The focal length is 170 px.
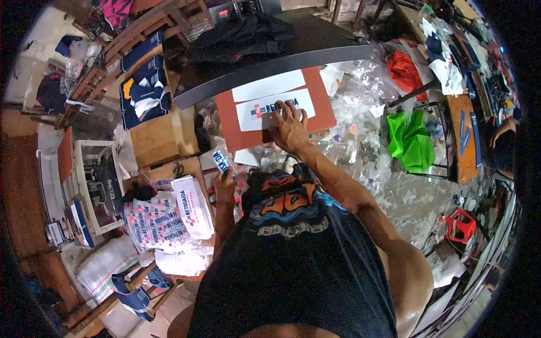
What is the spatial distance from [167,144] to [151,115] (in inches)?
8.12

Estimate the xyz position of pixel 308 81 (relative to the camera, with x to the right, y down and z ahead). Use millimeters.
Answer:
(161, -288, 540)

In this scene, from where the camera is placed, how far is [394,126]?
1.140m

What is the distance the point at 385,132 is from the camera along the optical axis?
128.5cm

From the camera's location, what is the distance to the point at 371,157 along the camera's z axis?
1.300 metres

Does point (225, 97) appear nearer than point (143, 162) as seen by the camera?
Yes

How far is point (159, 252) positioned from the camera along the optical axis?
2.526ft

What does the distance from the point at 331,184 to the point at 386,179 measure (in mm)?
1286

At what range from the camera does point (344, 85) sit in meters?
1.265

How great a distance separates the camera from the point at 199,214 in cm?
66.1

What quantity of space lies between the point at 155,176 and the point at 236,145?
0.487 meters

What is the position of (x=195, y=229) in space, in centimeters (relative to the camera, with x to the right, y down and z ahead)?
(-29.3, 28.7, 67.8)

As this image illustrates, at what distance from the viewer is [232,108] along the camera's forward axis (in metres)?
0.569

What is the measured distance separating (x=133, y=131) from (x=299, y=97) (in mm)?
1009

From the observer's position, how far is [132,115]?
33.15 inches

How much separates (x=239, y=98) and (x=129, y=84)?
86.3 cm

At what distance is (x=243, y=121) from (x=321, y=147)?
3.093ft

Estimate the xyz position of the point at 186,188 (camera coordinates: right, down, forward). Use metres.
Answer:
(-0.317, 0.103, 0.669)

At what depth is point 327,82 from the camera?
1.318 metres
